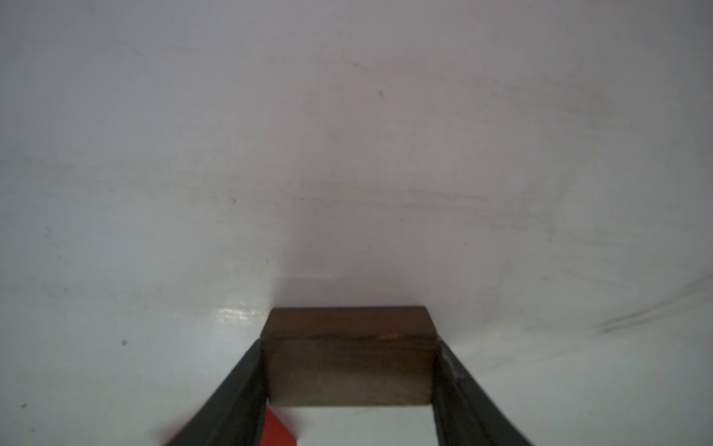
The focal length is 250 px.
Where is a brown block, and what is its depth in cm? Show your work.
Location: (342, 356)
Opposite edges: (264, 357), (435, 355)
Span in the image = sqrt((435 - 264)^2 + (357 - 355)^2) = 171 px
Real span ≈ 5.8 cm
Depth = focal length * real span / span in the image = 250 * 5.8 / 171 = 8.5 cm
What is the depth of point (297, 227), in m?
0.088
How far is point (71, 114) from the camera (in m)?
0.078
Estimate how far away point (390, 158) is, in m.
0.081
